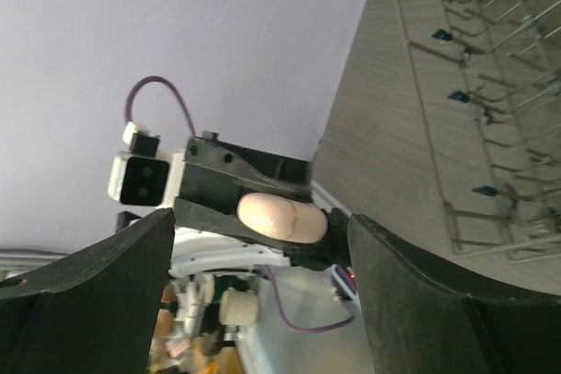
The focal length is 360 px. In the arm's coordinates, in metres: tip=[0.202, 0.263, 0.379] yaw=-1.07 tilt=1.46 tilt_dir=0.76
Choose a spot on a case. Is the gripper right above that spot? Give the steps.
Case: pixel (281, 218)
Spot straight below the gripper: right of the picture
Gap right in the picture ≈ -0.042 m
Gap up in the picture ≈ 0.017 m
Picture right, in the arm's axes = (cos(yaw), sin(yaw)) = (cos(-1.07), sin(-1.07)) = (0.480, -0.877)
Picture up, in the arm's axes = (-sin(yaw), cos(yaw)) = (0.877, 0.480)
Move = gap right × picture right + gap up × picture up = -0.042 × (0.480, -0.877) + 0.017 × (0.877, 0.480) = (-0.005, 0.045) m
Goal = tip + move = (0.202, 0.263) + (-0.005, 0.045) = (0.197, 0.308) m
Length of the move = √((-0.005)² + 0.045²) = 0.045 m
Lined up (within 0.02 m)? 0.045 ≥ 0.02, so no
